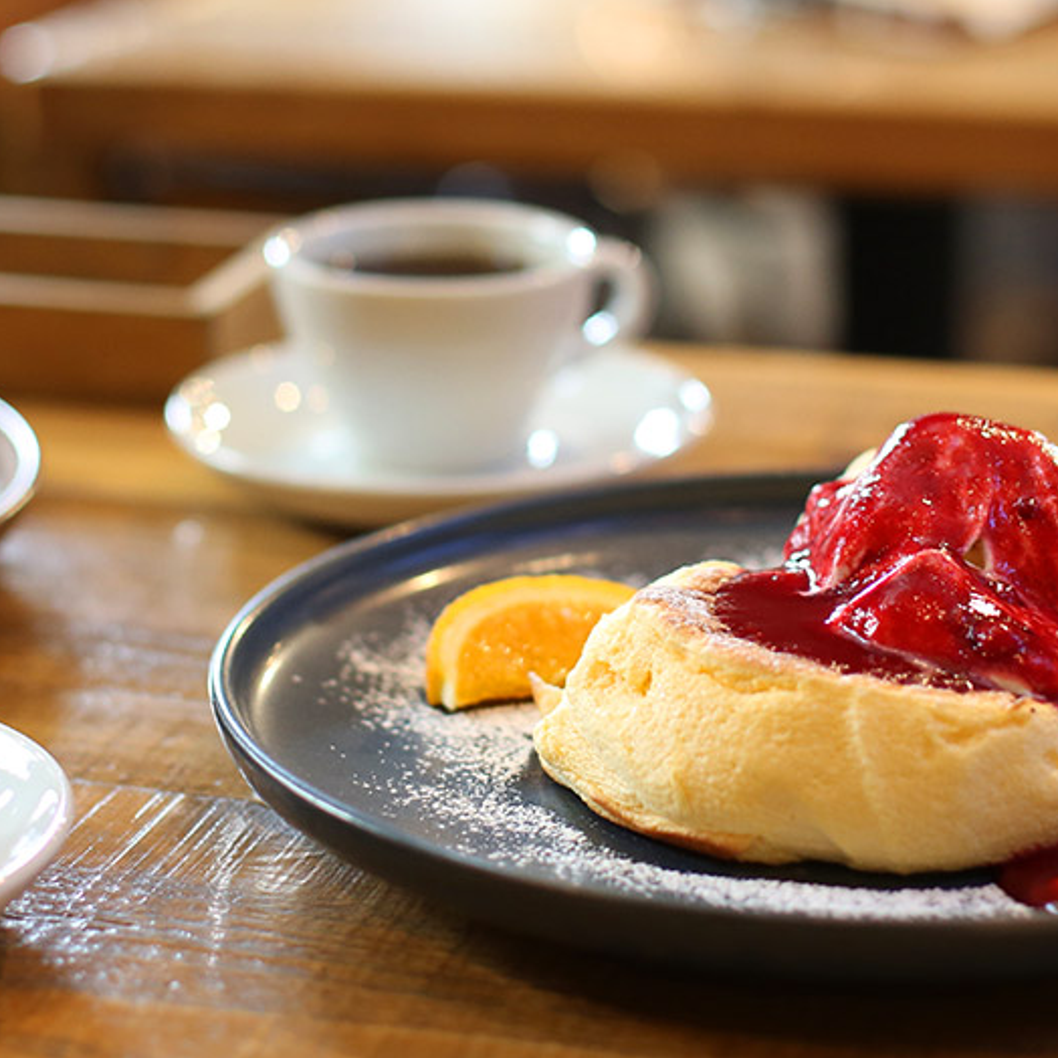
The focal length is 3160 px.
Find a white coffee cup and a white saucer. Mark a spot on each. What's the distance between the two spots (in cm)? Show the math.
White coffee cup: at (449, 320), depth ≈ 83.5 cm
White saucer: at (342, 489), depth ≈ 81.9 cm
Offset in the image plane ≈ 5.2 cm
Depth offset = 83.5 - 81.9 = 1.6 cm
Distance = √(offset in the image plane² + depth offset²) = √(5.2² + 1.6²) = 5.4 cm
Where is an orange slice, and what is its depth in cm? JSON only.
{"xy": [513, 637], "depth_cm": 70.4}
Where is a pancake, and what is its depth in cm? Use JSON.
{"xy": [939, 667], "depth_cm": 62.6}
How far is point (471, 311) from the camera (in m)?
0.836
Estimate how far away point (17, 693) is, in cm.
74.3
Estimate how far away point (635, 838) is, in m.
0.634
